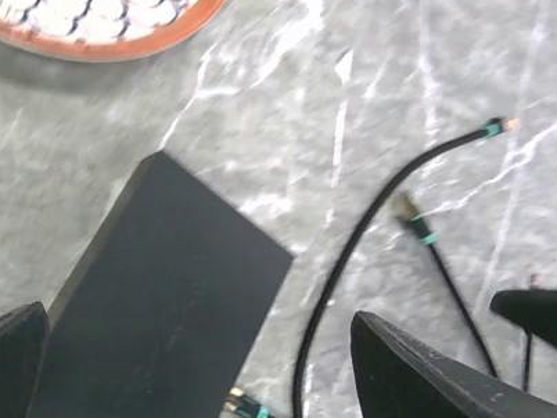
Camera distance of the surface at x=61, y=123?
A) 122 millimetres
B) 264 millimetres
B
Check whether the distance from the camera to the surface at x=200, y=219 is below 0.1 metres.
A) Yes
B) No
B
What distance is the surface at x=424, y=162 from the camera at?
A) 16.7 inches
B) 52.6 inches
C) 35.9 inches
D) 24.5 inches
A
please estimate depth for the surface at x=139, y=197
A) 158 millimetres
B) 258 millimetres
B
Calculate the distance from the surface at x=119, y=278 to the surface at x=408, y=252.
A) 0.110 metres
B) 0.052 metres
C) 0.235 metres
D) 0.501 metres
C
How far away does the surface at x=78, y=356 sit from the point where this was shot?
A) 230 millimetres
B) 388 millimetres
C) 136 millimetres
A
